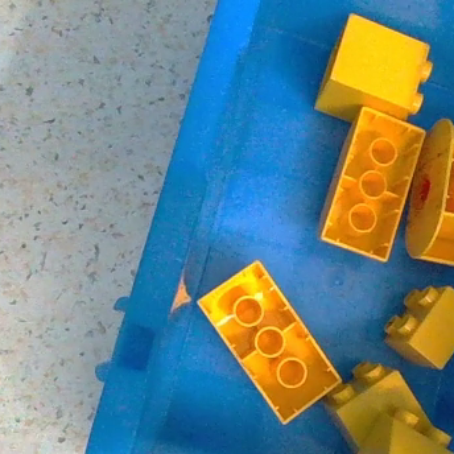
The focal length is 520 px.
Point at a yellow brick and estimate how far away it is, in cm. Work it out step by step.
Pixel: (376, 69)
Endpoints: (331, 60), (418, 91)
Apparent size = √((418 − 331)² + (91 − 60)²) = 92 px
True size ≈ 4.0 cm
Depth = focal length × true size / apparent size = 520 × 4.0 / 92 = 22.6 cm
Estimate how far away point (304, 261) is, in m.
0.24
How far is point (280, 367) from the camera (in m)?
0.22
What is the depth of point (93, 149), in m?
0.24
